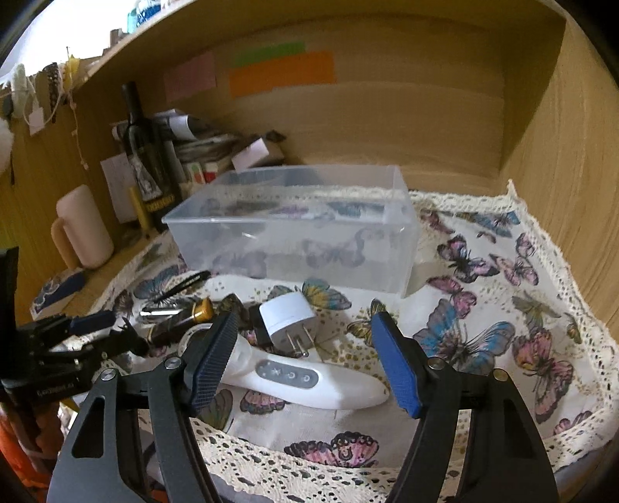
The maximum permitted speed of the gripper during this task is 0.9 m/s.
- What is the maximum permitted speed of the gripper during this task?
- The maximum permitted speed of the gripper is 0.9 m/s.
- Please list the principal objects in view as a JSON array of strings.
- ["clear plastic container", "butterfly-patterned cloth with lace trim", "dark bottle", "pink mug", "white plug adapter", "white handheld device with grey buttons", "stack of papers", "orange sticky note", "green sticky note", "pink sticky note"]
- Is the dark wine bottle @ (x=148, y=163) out past 770 millimeters from the camera?
- No.
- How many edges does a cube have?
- A cube has twelve edges.
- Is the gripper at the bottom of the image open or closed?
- Open
- Camera-wise, the white plug adapter @ (x=288, y=315) or pixel (x=204, y=193), which is closer?
- The white plug adapter @ (x=288, y=315).
- Next, the distance between the white plug adapter @ (x=288, y=315) and the dark wine bottle @ (x=148, y=163). (in mm)
- About 341 millimeters.
- Which lies at a shorter distance from the camera: pixel (x=106, y=197) or the butterfly cloth @ (x=484, y=310)?
- The butterfly cloth @ (x=484, y=310).
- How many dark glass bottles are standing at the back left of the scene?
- One bottle
